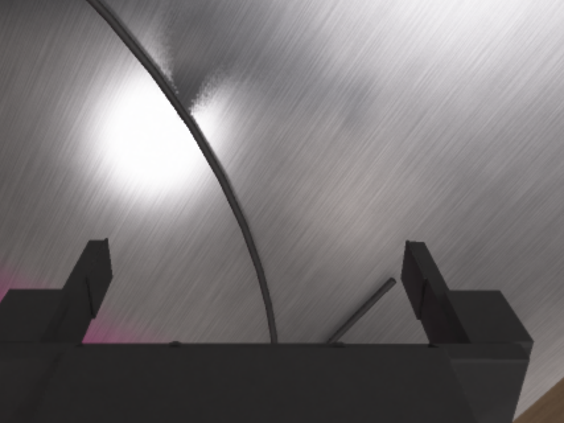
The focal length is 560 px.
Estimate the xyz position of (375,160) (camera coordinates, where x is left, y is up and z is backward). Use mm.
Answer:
(-40, 21, -235)

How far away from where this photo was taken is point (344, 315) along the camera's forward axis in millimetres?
273

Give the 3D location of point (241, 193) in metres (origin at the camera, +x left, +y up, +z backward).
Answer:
(0.018, 0.008, -0.241)

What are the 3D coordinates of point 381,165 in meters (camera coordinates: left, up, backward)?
(-0.042, 0.019, -0.236)

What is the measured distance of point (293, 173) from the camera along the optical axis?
23.7 cm

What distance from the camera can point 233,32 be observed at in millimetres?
209

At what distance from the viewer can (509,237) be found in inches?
9.97

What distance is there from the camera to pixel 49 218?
24.6 centimetres

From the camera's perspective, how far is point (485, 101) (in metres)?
0.223

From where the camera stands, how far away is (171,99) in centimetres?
21.8

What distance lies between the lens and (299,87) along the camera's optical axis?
0.220m

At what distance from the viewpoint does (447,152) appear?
0.234 m
